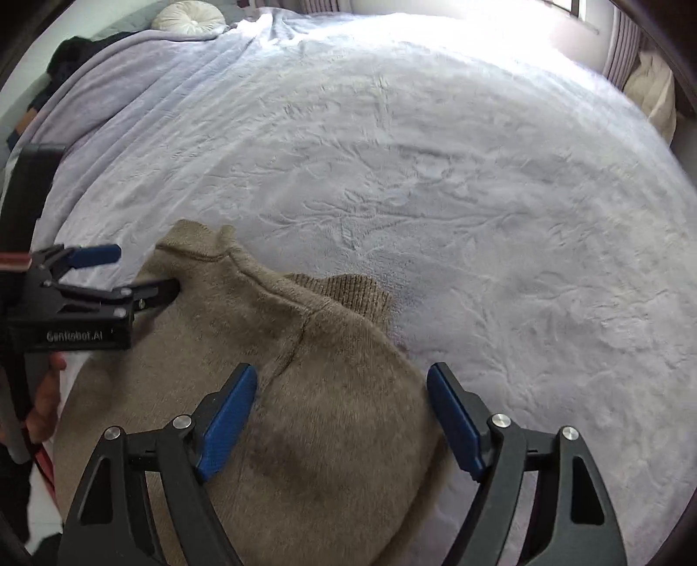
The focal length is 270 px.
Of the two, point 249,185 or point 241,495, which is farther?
point 249,185

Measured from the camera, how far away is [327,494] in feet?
0.262

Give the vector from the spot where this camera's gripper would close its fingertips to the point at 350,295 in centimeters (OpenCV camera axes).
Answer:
(0.3, -3.7, 0.4)

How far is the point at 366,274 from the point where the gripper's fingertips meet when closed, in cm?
6.3

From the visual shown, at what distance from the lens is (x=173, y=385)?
0.119 m

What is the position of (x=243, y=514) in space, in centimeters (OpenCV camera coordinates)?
(-4.1, 9.1, 7.8)

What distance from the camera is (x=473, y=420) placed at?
0.229ft

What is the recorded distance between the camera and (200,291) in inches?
5.87

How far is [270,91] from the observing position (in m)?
0.331

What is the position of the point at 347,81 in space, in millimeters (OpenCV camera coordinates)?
(8, -311, 295)

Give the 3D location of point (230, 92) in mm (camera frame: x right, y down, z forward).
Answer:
(-222, -402, 380)

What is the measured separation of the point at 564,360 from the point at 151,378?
24.4cm

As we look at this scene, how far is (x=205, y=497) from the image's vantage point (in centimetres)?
4.5

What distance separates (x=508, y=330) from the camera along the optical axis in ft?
0.438

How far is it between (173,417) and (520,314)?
20.5 cm

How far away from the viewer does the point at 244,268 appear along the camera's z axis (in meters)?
0.148

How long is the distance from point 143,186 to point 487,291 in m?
0.410

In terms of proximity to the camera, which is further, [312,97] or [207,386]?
[312,97]

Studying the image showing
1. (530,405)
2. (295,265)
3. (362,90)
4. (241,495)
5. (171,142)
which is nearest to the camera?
(241,495)

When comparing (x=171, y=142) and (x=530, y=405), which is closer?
(x=530, y=405)

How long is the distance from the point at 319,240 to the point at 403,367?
0.369 feet

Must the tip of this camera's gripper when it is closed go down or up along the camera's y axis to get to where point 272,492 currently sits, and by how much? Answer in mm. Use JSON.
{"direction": "down", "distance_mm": 42}

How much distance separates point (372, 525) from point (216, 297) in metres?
0.141

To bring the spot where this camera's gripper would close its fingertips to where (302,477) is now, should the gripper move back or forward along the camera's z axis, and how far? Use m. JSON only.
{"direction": "back", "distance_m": 0.044}

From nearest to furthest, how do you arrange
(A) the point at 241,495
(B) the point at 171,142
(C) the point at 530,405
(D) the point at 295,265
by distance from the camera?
(A) the point at 241,495
(C) the point at 530,405
(D) the point at 295,265
(B) the point at 171,142

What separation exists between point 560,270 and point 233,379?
8.15 inches

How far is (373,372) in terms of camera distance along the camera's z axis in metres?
0.104
